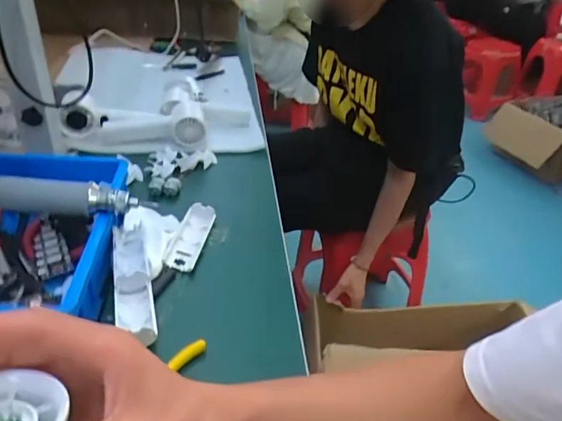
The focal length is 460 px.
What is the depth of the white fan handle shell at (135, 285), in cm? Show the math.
Opposite edges: (135, 227), (147, 346)
Physical span ~ 12.0 cm
Apparent span = sqrt((147 - 135)**2 + (346 - 227)**2) = 120 px
Depth = focal length * physical span / apparent span = 460 * 12.0 / 120 = 46.0 cm
